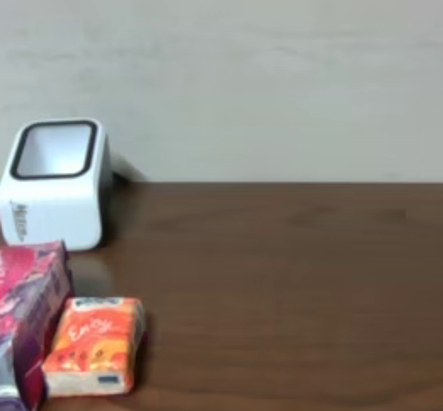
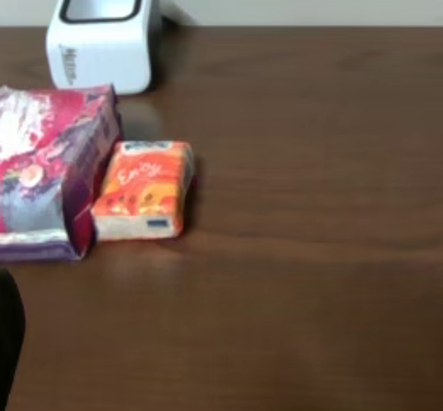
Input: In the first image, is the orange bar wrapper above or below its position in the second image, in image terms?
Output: Below
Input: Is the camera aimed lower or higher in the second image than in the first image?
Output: Lower
